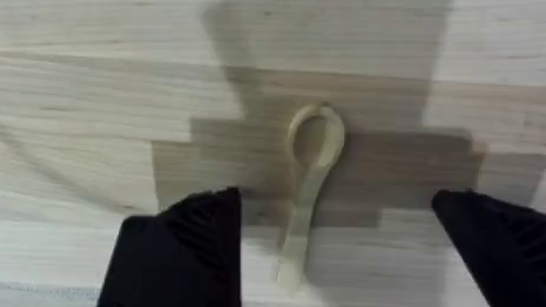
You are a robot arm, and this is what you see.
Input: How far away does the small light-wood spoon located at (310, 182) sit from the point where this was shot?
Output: 20.5 cm
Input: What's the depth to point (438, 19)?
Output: 17.3 cm
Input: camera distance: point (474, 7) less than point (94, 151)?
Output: Yes
